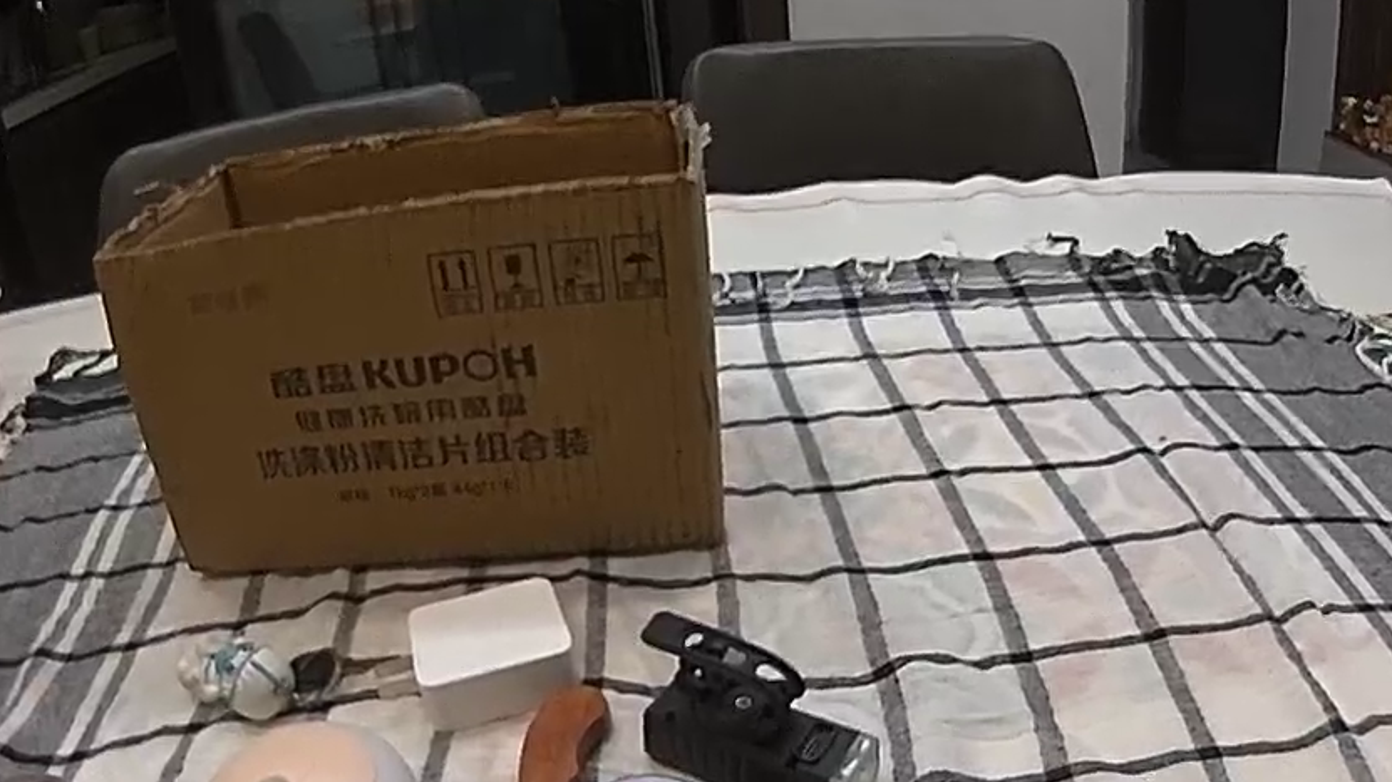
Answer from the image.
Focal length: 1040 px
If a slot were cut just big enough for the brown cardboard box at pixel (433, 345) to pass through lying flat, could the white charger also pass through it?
yes
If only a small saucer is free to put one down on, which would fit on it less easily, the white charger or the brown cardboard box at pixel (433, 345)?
the brown cardboard box
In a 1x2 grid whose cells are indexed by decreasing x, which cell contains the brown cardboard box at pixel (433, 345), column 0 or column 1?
column 1
